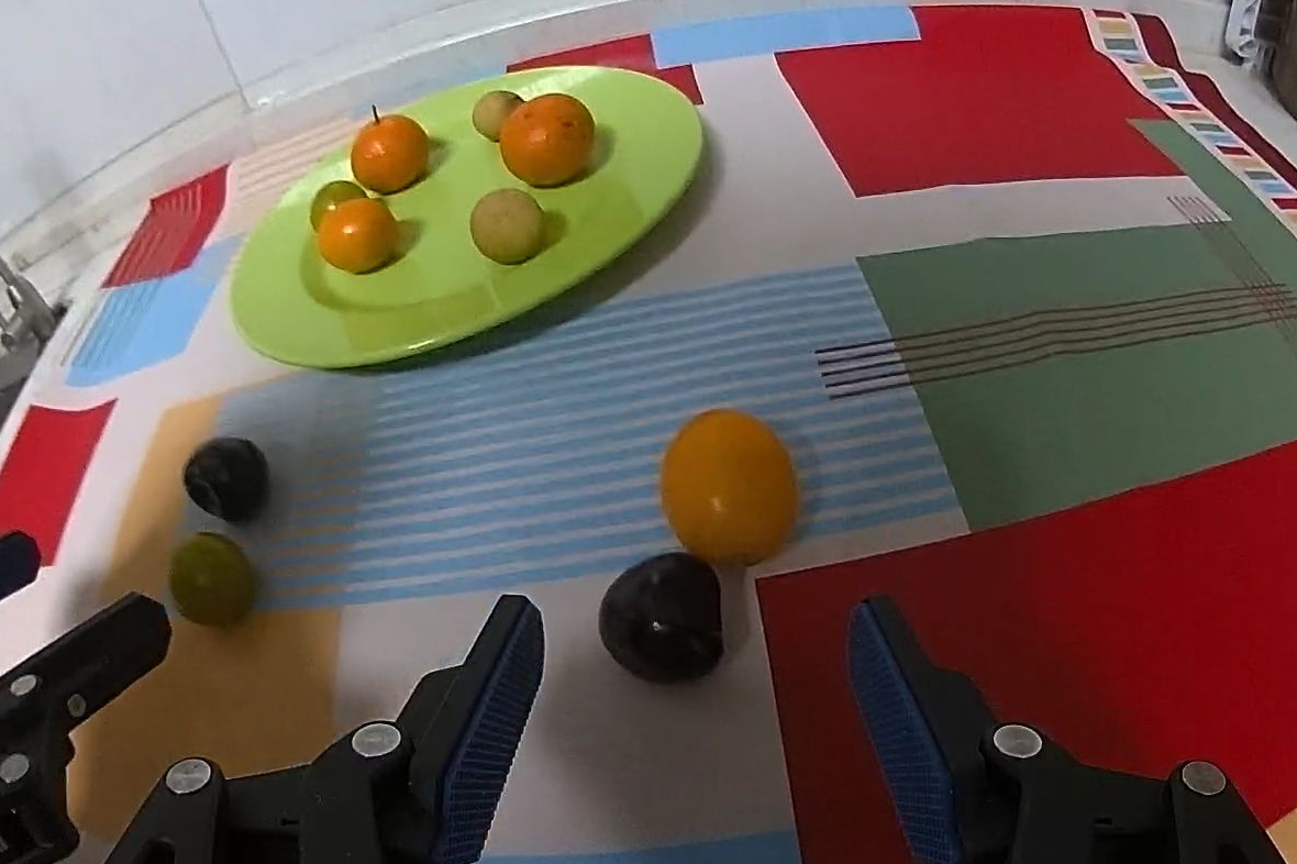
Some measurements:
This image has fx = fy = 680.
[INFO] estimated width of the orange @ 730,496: 3.0 cm.
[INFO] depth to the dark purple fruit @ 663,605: 13.2 cm.
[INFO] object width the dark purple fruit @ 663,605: 2.5 cm.
